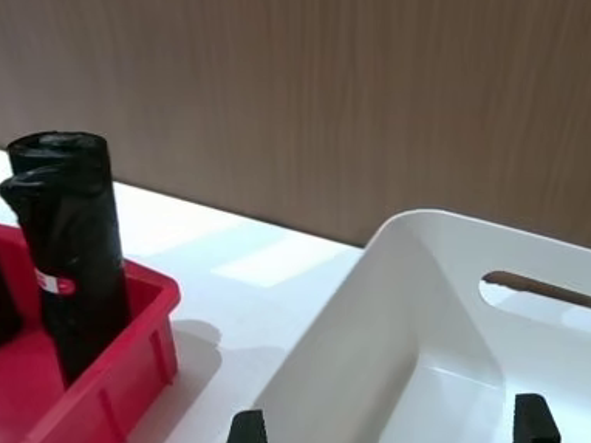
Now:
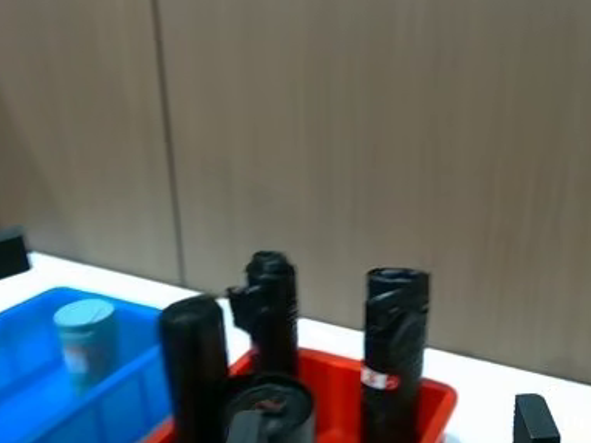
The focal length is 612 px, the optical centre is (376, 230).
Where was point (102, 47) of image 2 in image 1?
out of view
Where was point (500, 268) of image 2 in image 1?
[293, 118]
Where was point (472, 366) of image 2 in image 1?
[275, 233]
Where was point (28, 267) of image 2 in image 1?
out of view
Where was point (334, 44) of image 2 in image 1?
out of view
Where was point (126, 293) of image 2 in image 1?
out of view
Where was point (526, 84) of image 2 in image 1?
out of view
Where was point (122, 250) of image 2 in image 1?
out of view
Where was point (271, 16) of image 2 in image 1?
out of view
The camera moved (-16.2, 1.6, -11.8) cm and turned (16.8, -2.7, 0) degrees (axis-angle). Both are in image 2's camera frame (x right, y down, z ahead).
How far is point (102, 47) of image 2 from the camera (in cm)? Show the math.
Same point in image 1: out of view, so can't triangulate
Depth by eye ≈ 69.1 cm
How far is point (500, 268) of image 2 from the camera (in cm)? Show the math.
Same point in image 1: (293, 118)
Lens distortion: small
Corrected for the turn = (293, 118) rotated by (-16.8, 2.7, 0) degrees = (323, 299)
Parallax in x = 323 − 500 = -177 px
Pixels from centre = 323 − 376 = -53 px
Depth = (focal length × move right − pixels from centre × move ahead) / parallax = (612 × (-16.2) − (-53) × (-11.8)) / (-177) = (-9914.4 − 625.4) / (-177) = -10539.8 / (-177) = 59.5 cm
